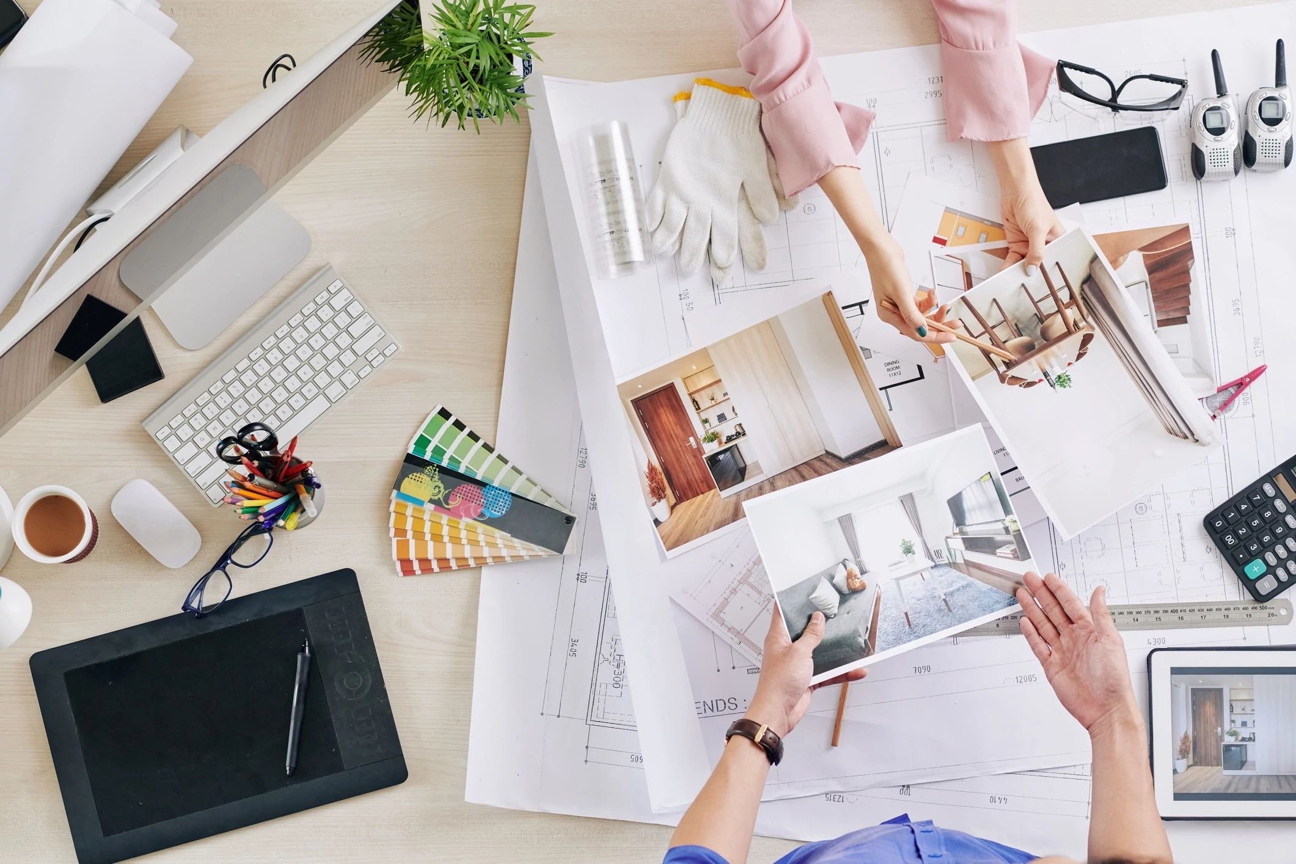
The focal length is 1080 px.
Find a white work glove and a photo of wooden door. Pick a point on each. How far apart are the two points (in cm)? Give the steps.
White work glove: at (715, 181), depth ~ 121.3 cm
Photo of wooden door: at (767, 398), depth ~ 119.7 cm
Gap across the image ~ 24.9 cm
Depth gap = 121.3 - 119.7 = 1.6 cm
Distance = sqrt(gap across the image**2 + depth gap**2) = sqrt(24.9**2 + 1.6**2) = 25.0 cm
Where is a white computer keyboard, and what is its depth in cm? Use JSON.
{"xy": [274, 379], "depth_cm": 118.7}
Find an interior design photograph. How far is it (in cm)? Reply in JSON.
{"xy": [1077, 382], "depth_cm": 117.6}
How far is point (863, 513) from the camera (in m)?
1.143
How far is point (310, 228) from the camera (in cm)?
120.6
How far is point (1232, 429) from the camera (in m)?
1.200
